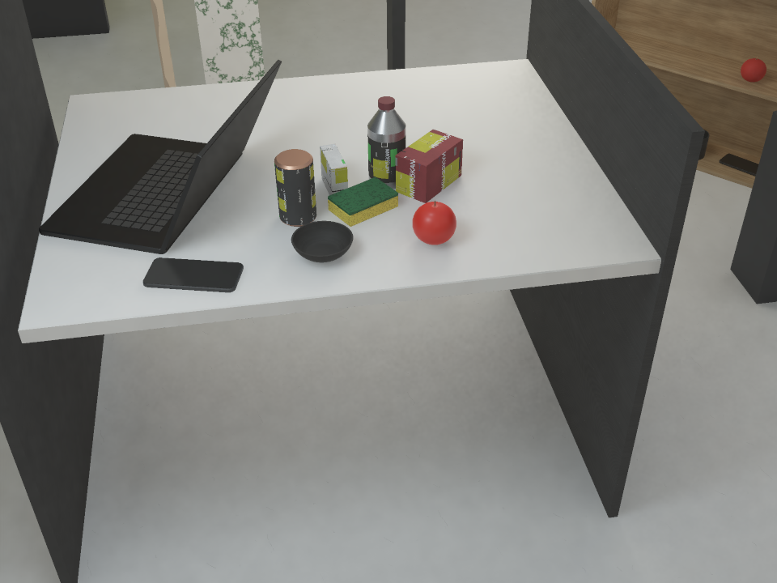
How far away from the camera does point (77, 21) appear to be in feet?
12.836

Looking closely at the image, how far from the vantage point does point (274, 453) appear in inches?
83.35

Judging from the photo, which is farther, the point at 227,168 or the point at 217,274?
the point at 227,168

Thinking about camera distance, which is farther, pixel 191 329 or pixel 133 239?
pixel 191 329

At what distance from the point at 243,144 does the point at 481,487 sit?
2.903 feet

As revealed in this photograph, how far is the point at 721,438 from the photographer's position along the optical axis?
7.027 ft

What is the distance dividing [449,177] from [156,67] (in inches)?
91.05

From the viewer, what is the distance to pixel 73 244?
5.286ft

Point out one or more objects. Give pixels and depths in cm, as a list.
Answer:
- can (295, 187): 159.3 cm
- sponge (363, 202): 165.4 cm

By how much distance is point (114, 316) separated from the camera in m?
1.459

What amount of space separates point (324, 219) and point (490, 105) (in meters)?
0.540

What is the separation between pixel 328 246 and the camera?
1.593 m

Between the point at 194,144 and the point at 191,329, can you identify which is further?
the point at 191,329

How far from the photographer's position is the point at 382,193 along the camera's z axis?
167.6cm

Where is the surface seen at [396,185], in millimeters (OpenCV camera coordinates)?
(16, -195, 1722)

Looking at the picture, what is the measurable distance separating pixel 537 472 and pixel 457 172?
72.0 centimetres

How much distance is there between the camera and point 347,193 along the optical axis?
167.5 centimetres

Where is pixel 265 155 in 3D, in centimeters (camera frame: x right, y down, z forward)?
(-24.1, -26.8, 184.4)
